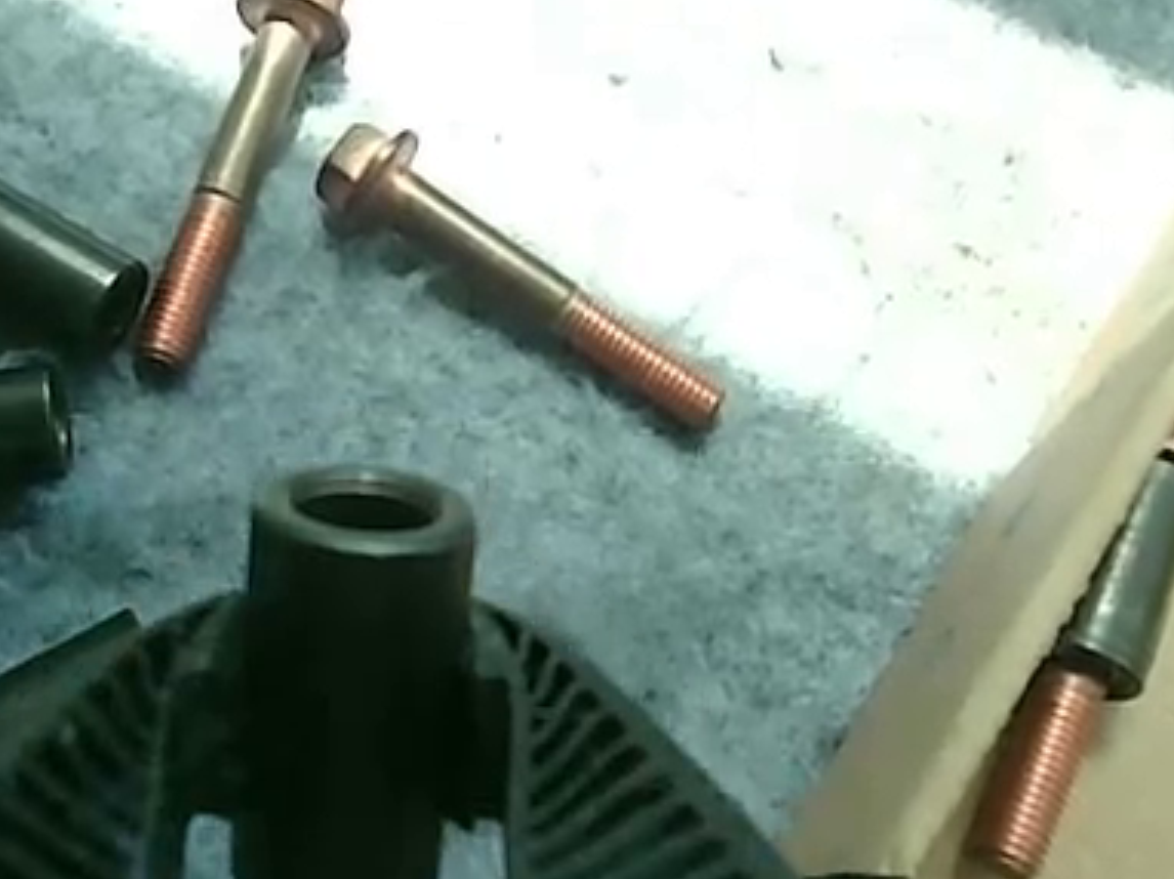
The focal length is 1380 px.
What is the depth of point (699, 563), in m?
0.216
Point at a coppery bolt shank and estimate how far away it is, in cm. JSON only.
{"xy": [370, 189], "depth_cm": 22.3}
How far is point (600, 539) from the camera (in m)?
0.216
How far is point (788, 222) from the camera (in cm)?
24.2
